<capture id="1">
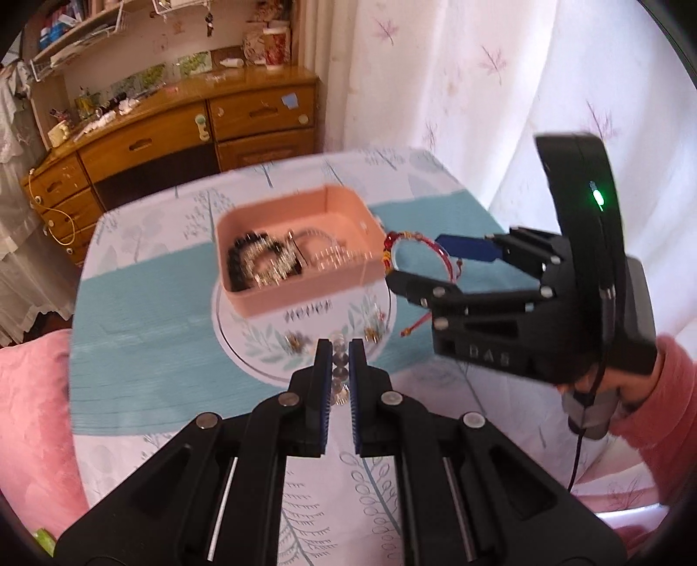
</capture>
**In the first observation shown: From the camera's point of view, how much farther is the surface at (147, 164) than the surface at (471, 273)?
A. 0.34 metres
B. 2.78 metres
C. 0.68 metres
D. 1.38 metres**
A. 0.34 metres

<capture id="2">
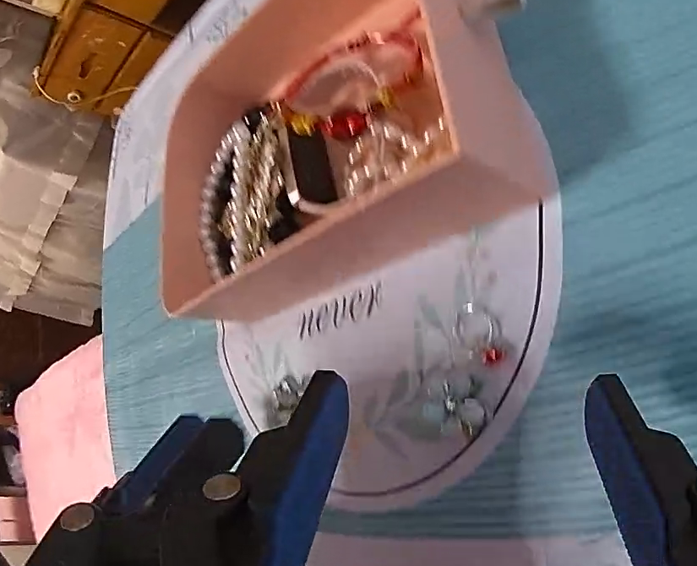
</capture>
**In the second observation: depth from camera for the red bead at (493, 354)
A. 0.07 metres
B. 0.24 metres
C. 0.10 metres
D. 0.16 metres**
D. 0.16 metres

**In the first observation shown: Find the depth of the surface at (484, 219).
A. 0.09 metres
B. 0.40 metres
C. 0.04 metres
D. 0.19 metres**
B. 0.40 metres

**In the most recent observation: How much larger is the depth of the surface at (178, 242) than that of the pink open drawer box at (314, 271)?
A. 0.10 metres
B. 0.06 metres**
B. 0.06 metres

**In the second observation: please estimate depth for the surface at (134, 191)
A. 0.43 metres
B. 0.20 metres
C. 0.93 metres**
A. 0.43 metres

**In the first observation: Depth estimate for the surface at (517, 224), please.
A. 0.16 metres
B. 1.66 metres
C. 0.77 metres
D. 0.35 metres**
D. 0.35 metres

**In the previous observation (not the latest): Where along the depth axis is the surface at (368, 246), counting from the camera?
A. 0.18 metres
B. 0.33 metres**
B. 0.33 metres

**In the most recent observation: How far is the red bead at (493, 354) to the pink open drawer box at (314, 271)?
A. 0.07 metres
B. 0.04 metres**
A. 0.07 metres

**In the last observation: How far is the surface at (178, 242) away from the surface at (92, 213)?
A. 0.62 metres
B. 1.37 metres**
B. 1.37 metres

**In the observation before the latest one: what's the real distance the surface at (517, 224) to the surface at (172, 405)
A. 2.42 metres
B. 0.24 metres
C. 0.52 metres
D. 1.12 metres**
C. 0.52 metres

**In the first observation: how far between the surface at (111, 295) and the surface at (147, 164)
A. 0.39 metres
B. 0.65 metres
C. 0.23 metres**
B. 0.65 metres

